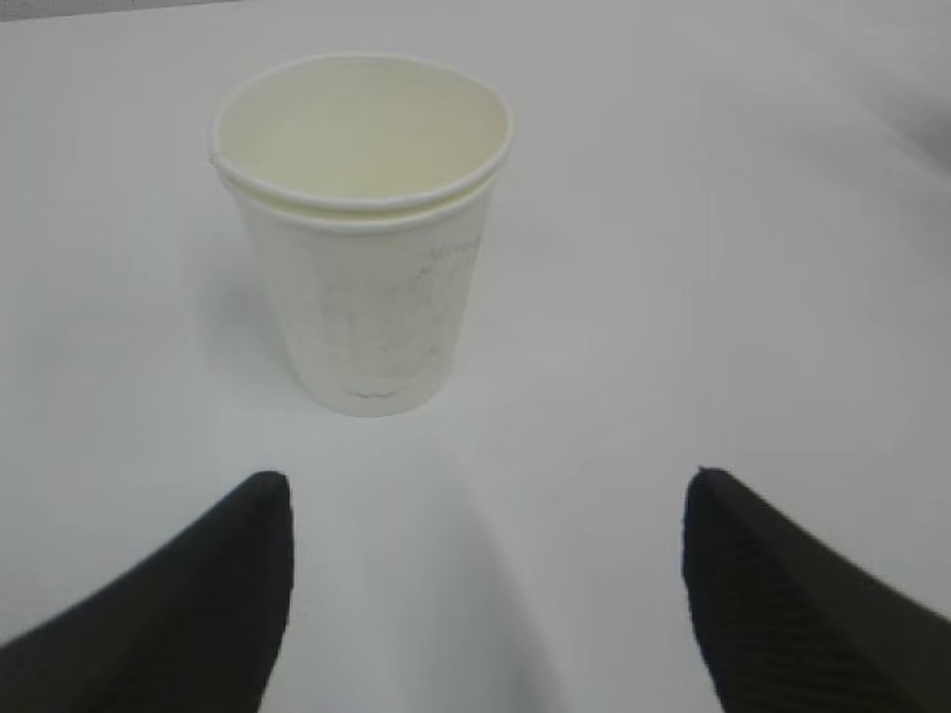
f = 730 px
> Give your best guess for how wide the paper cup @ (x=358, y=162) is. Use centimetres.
Approximately 6cm.
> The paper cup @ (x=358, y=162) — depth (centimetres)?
Approximately 22cm.
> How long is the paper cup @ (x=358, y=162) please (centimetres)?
Approximately 9cm.
